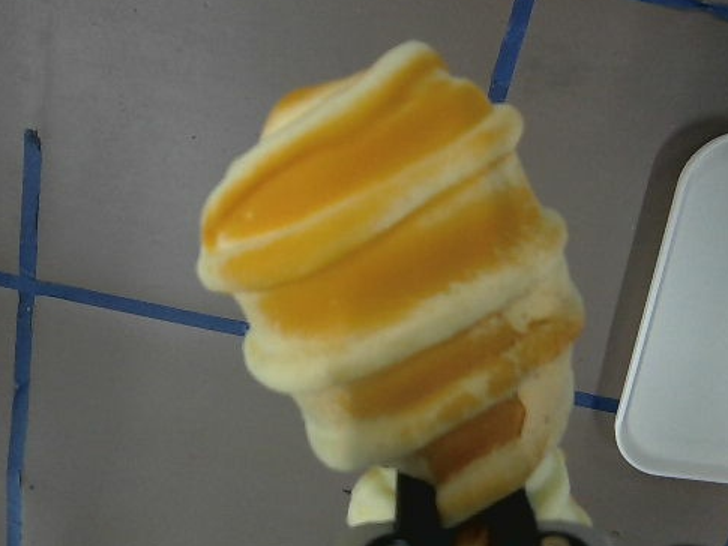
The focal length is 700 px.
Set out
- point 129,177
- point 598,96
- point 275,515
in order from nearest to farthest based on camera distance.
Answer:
point 598,96 → point 129,177 → point 275,515

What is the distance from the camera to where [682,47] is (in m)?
0.353

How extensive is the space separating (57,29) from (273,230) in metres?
0.305

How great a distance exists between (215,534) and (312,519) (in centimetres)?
6.9

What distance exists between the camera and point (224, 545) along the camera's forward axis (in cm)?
49.5

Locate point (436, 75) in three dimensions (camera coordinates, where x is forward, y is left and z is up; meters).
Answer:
(0.136, -0.014, 0.039)

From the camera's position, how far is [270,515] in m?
0.483

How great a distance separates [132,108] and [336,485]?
26.8 centimetres

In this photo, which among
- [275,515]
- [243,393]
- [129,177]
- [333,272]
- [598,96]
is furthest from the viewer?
[275,515]

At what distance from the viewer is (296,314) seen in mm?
133

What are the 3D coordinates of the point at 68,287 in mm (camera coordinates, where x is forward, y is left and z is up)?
(430, 177, -8)

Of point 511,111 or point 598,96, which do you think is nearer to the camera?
point 511,111

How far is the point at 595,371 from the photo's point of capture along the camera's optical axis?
426mm

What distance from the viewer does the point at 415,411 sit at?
5.27 inches

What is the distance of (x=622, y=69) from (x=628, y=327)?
153 millimetres

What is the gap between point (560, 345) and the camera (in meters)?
0.138

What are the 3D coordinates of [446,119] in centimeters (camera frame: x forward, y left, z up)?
(13.3, -1.6, 3.0)

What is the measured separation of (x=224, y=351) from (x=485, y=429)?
1.056ft

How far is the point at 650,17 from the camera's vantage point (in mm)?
349

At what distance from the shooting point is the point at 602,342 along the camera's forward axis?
0.419 m

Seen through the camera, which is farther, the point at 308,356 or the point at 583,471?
the point at 583,471

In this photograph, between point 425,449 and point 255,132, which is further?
point 255,132

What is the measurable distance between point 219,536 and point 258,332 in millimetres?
400
